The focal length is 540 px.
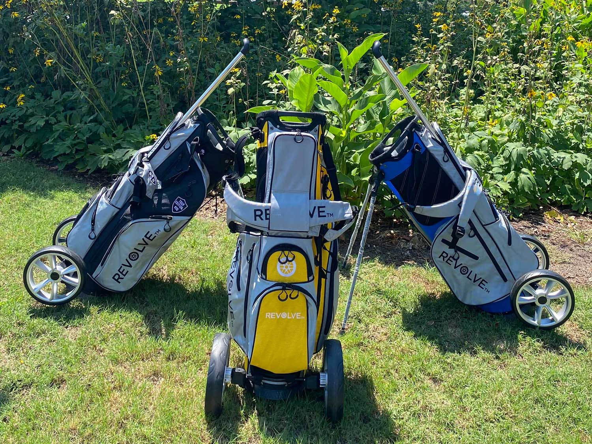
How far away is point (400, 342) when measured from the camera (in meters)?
3.51

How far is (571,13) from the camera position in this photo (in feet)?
24.2

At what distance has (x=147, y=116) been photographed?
20.7 feet

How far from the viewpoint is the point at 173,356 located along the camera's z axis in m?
3.30

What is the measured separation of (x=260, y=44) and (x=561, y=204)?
12.9 feet

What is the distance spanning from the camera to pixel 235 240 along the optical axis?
4738mm

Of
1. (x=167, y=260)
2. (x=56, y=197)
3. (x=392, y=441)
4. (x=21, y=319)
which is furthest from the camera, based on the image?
(x=56, y=197)

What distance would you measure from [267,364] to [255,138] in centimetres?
143

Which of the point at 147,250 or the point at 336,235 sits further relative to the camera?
the point at 147,250

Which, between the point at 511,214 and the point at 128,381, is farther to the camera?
the point at 511,214

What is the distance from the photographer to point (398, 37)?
7699mm

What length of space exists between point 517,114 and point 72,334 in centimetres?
464

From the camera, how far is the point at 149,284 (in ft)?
13.2

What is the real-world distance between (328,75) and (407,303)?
1.88 meters

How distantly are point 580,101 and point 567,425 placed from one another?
4.22 m

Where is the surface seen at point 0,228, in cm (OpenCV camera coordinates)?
(-261, 6, 480)

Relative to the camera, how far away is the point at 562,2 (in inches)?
297

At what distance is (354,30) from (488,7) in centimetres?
198

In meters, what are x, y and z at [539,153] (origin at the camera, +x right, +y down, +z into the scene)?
(2.31, -0.65, 5.15)

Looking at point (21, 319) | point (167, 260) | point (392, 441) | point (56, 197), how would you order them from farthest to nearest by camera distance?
1. point (56, 197)
2. point (167, 260)
3. point (21, 319)
4. point (392, 441)

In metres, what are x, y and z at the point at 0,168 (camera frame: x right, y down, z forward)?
(-3.31, -0.60, 6.08)

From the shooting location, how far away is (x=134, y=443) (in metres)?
2.66

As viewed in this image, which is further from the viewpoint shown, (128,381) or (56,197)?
(56,197)
